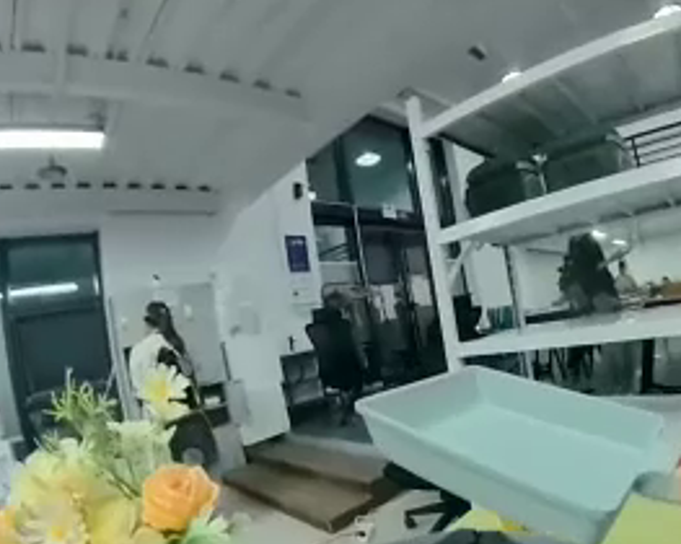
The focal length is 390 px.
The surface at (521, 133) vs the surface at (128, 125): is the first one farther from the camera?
No
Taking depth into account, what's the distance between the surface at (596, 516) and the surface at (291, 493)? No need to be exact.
2.9 m
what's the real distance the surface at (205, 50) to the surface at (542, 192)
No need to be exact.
2.1 m
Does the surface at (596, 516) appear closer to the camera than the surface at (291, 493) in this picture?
Yes
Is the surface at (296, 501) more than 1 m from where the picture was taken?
Yes
